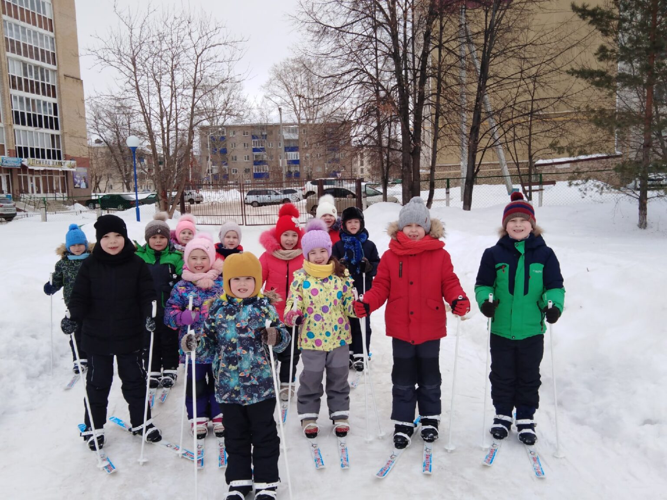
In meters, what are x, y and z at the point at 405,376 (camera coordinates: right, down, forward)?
(0.58, 1.02, 3.87)

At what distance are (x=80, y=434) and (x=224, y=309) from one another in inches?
81.8

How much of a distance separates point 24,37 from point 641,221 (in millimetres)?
44103

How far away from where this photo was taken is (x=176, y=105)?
1748cm

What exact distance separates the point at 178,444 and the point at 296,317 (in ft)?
4.88

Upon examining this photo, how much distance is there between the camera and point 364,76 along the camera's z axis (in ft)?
46.5

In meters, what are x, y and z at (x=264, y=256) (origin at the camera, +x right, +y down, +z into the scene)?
(-0.71, 0.07, 4.95)

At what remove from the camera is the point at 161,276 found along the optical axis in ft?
16.2

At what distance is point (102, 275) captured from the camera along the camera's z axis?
3750 mm

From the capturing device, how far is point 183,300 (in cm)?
413

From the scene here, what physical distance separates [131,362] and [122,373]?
0.14 metres

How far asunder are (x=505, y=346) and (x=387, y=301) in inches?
38.7

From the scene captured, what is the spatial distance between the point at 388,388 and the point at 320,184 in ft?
40.9

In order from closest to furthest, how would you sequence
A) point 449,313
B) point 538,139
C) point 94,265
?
point 94,265 < point 449,313 < point 538,139

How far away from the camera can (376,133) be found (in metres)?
16.5

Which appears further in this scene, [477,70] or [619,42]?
[477,70]

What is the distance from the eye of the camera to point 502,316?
3.78m

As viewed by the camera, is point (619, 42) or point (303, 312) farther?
point (619, 42)

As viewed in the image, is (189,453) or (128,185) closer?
(189,453)

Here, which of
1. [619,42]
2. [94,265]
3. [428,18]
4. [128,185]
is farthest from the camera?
[128,185]

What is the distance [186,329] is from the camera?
4180mm

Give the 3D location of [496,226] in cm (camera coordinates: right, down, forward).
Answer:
(370, -54, 1094)

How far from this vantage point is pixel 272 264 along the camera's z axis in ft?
15.9
